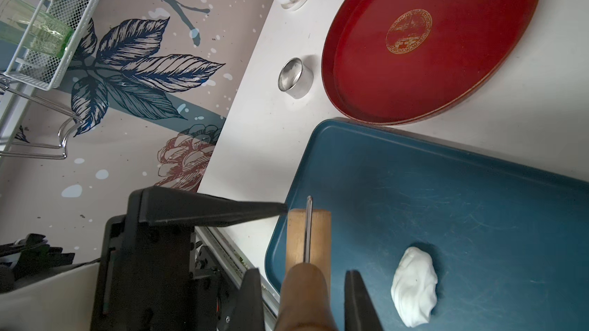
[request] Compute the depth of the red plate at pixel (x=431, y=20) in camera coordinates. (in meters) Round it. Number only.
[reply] 0.34
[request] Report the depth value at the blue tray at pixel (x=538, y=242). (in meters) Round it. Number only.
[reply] 0.21
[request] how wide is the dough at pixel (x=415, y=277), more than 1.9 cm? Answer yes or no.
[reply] yes
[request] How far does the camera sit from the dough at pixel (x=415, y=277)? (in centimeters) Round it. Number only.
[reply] 24
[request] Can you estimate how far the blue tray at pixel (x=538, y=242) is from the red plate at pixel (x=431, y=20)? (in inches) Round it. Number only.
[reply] 11
